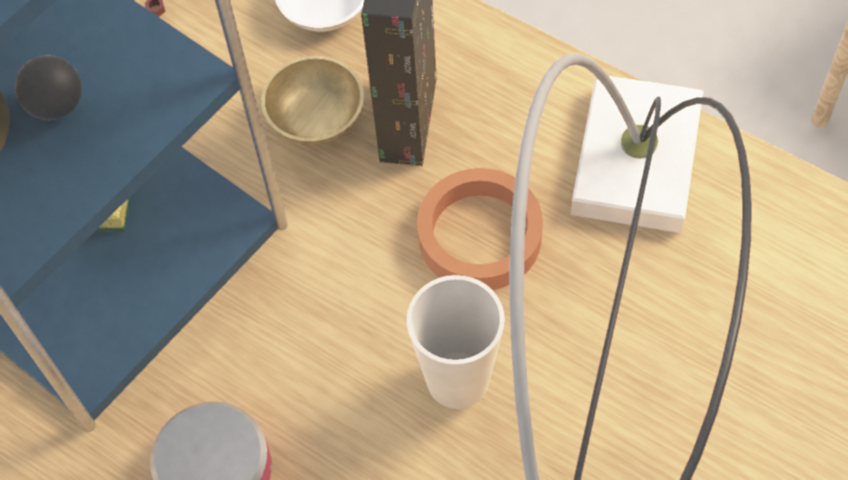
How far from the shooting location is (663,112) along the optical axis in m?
1.128

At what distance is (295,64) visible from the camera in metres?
1.165

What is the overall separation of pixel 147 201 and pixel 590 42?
1.360 meters

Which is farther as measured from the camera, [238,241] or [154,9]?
[154,9]

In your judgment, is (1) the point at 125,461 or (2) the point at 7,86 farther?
(1) the point at 125,461

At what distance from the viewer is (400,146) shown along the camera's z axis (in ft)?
3.673

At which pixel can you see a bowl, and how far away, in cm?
(312,99), 117.5 cm

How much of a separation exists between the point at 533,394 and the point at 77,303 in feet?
1.191

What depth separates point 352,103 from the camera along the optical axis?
3.812 ft

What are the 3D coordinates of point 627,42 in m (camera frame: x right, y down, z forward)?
(0.347, -0.337, 2.341)

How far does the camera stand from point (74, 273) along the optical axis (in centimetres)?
109.1

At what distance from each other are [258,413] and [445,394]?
147 millimetres

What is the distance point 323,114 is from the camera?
1.167 metres

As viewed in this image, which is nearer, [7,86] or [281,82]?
[7,86]

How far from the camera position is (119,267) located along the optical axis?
1.092 m

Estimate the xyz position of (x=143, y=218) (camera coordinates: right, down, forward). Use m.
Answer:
(-0.227, -0.017, 1.113)

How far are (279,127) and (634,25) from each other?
4.364ft

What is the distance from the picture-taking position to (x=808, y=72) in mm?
2298
